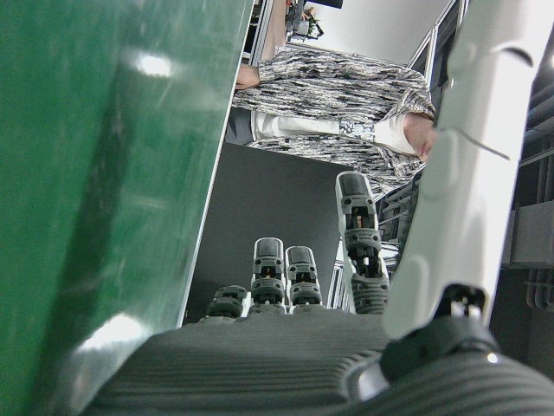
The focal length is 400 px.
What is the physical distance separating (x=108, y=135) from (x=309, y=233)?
19.20 inches

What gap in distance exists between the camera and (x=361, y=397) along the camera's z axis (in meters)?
0.069

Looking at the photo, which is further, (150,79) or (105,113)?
(150,79)

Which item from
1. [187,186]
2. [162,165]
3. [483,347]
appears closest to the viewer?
[483,347]

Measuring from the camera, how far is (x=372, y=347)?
0.082 m

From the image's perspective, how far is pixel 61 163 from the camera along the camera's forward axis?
6.8cm

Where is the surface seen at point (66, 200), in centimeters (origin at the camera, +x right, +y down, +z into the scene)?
(-3.9, -0.2, 7.3)

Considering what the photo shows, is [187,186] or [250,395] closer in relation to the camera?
[250,395]

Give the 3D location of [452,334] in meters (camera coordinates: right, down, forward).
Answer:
(0.027, 0.019, 0.063)

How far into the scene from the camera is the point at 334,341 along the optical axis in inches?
3.34

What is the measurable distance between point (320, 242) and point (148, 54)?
0.483 meters

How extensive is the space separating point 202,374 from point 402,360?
0.121 ft

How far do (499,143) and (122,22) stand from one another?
0.243 ft

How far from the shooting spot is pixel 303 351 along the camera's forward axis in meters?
0.082

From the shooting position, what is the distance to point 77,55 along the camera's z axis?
65 millimetres

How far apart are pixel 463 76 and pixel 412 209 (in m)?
0.027

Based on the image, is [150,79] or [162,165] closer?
[150,79]

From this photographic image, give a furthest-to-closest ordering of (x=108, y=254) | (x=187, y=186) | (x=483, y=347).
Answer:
(x=187, y=186) → (x=108, y=254) → (x=483, y=347)

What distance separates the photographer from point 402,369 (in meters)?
0.069

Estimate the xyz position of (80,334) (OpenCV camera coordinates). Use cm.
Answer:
(-4.6, 2.9, 9.4)

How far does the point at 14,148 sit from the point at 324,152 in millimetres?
1665

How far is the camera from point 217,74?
19.4cm

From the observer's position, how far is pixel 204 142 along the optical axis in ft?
0.682
